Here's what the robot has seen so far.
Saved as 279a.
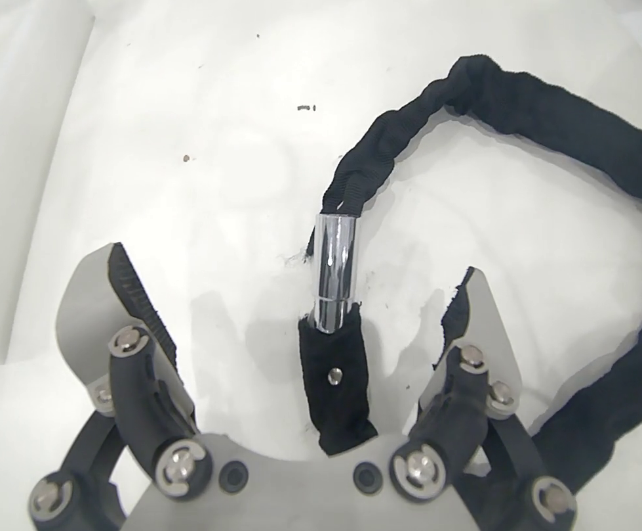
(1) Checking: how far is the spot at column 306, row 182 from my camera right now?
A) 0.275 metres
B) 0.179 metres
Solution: B
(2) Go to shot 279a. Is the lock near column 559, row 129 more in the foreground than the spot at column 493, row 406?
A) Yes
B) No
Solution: B
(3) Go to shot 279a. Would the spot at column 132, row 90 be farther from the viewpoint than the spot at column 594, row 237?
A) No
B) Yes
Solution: B
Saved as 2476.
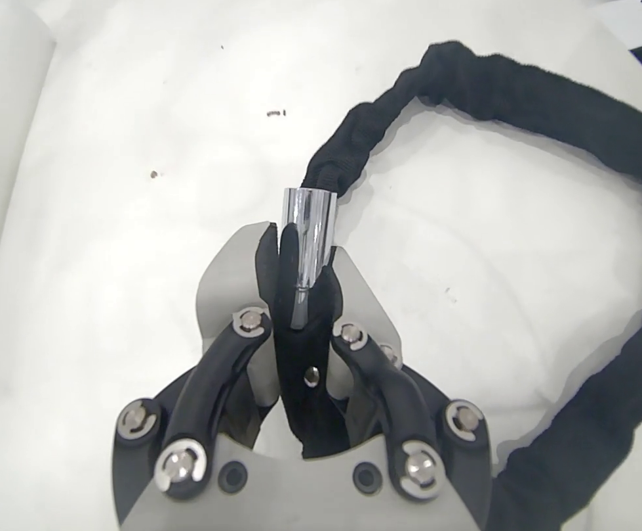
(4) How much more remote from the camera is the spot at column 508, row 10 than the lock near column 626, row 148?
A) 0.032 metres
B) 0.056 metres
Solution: B
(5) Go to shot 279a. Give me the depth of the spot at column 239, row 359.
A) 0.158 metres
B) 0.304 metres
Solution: A
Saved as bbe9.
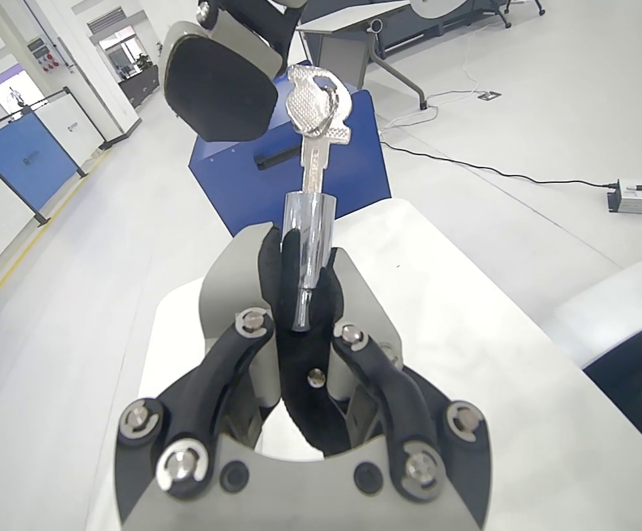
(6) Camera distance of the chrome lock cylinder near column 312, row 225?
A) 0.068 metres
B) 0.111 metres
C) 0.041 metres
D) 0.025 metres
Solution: B
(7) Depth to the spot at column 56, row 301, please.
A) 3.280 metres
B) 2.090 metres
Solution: B
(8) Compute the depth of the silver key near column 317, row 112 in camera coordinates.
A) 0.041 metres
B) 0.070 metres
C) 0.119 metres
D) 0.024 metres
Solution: C
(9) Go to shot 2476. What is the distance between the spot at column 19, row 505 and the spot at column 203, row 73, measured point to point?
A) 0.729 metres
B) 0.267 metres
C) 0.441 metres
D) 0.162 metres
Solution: B
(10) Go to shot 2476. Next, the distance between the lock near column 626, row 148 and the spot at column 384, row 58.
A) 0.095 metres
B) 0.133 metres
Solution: B
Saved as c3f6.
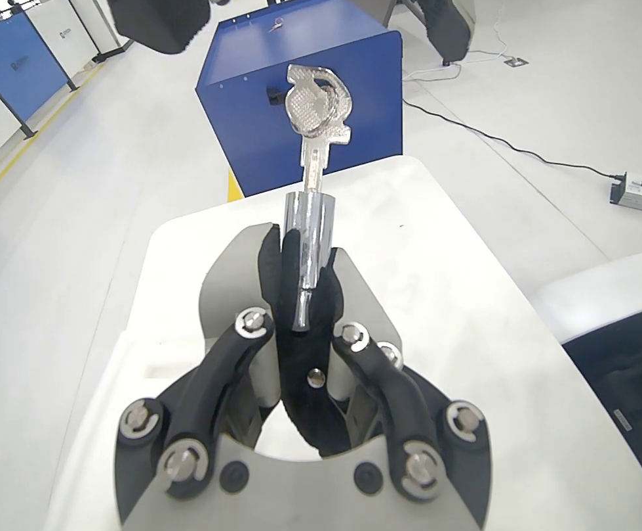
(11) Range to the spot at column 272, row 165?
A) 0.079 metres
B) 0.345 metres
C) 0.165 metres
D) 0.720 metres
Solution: D
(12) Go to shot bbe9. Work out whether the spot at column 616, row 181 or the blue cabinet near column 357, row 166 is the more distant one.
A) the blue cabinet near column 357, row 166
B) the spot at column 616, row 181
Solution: B
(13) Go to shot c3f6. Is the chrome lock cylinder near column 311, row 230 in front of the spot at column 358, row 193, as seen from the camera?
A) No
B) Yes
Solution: B
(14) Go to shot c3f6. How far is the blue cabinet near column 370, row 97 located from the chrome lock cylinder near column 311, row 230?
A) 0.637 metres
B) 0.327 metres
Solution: A
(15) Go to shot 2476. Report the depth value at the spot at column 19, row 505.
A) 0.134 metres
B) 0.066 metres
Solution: A
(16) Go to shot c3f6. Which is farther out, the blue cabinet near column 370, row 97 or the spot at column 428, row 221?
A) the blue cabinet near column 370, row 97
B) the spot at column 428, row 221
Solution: A
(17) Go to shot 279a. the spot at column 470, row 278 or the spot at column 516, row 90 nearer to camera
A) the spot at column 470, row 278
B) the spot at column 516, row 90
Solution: A
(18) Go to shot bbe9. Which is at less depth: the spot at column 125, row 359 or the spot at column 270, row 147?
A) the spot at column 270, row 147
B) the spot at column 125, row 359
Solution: A
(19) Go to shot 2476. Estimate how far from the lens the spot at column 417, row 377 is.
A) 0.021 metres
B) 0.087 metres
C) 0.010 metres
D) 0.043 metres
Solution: B
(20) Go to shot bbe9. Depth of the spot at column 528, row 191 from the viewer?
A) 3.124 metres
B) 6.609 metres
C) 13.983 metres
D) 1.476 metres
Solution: D
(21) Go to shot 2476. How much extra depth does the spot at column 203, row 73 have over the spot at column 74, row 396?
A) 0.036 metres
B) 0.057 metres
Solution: B
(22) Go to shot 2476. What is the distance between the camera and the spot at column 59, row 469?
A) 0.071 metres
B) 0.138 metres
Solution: B
